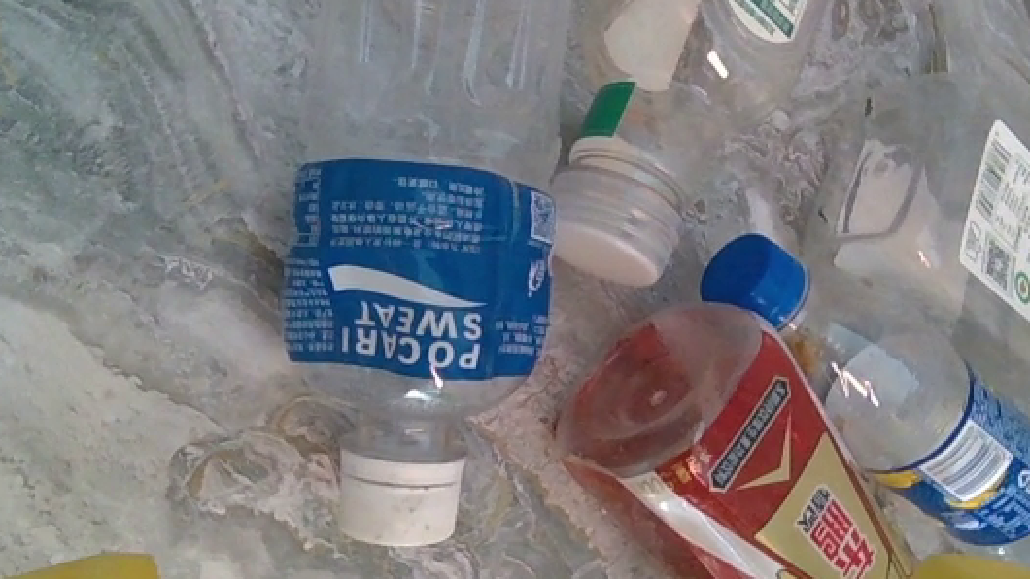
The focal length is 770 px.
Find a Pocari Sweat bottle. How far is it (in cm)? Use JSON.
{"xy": [418, 267], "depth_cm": 16.6}
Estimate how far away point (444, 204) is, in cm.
16.7
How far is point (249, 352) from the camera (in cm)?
20.6
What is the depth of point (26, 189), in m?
0.180
